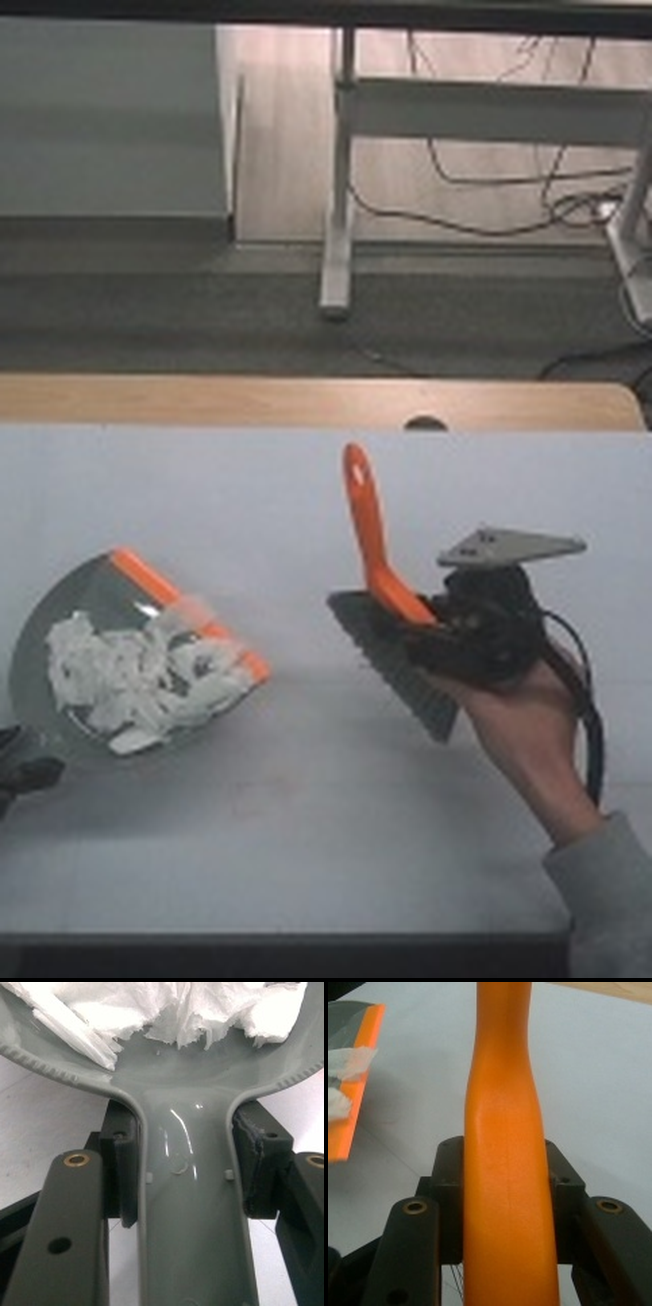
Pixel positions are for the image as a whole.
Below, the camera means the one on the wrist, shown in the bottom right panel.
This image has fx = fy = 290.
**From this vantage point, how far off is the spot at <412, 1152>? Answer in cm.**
~24.7 cm.

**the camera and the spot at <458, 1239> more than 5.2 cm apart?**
Yes.

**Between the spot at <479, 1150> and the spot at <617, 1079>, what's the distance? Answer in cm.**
~22.6 cm.

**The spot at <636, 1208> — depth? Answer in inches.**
~7.8 in.

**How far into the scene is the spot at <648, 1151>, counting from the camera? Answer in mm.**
~222 mm.

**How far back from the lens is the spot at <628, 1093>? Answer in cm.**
~25.7 cm.

